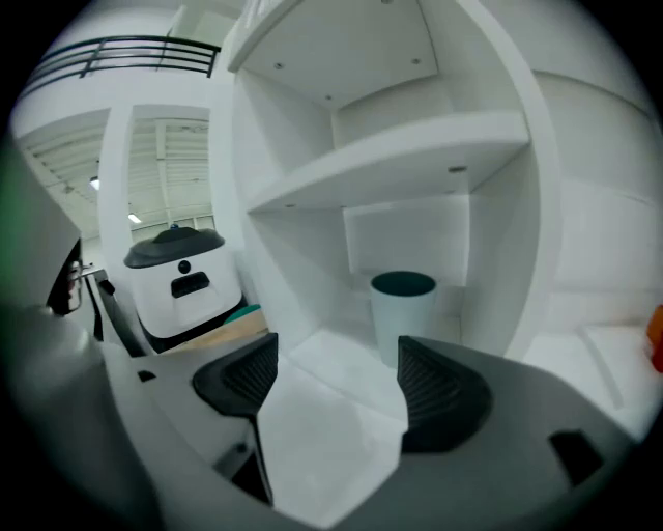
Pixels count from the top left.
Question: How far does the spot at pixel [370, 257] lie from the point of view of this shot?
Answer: Around 36 centimeters.

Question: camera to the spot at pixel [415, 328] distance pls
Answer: Around 16 centimeters.

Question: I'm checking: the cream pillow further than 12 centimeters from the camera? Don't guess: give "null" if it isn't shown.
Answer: null

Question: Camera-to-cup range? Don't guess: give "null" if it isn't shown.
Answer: Around 16 centimeters.

